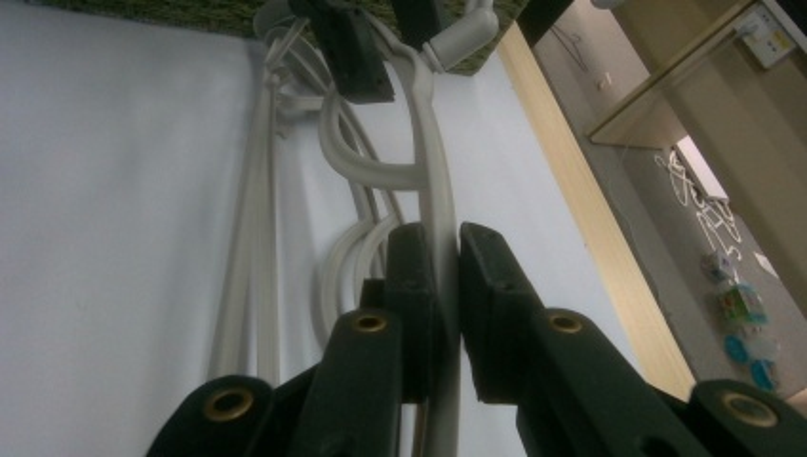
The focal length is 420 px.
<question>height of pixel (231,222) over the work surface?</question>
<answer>0 mm</answer>
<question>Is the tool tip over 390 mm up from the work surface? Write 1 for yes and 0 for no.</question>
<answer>0</answer>
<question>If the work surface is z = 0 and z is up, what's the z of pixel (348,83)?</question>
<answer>130 mm</answer>
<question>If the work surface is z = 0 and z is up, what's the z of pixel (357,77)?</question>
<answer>134 mm</answer>
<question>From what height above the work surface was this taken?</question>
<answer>249 mm</answer>
